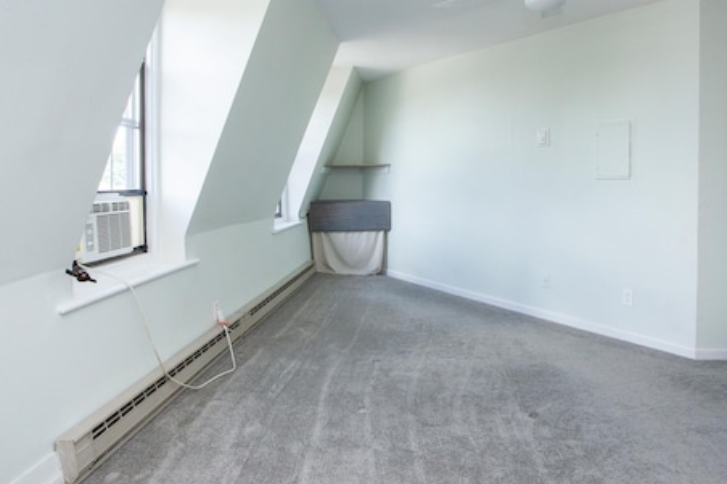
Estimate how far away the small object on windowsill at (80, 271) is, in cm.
196.9
